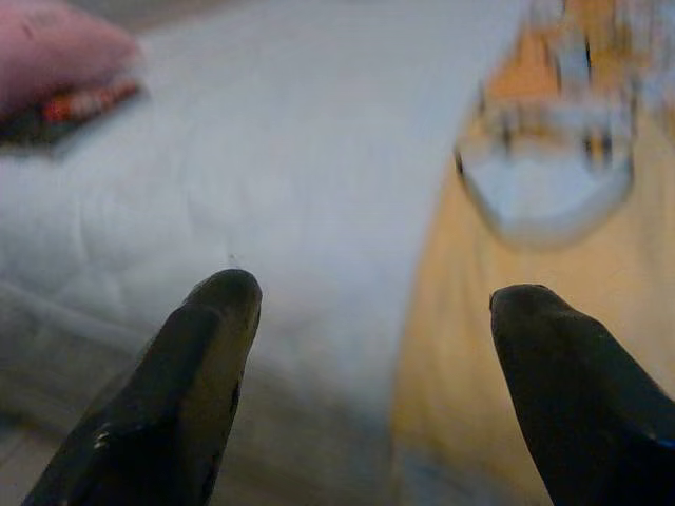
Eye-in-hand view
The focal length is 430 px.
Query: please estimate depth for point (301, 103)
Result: Around 20.6 inches.
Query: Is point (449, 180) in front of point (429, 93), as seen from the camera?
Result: Yes.
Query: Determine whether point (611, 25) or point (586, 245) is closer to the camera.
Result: Point (586, 245).
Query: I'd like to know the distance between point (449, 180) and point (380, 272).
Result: Around 4.0 inches.
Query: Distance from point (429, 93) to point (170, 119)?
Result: Around 12.7 inches.
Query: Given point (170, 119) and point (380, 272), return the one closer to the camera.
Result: Point (380, 272).
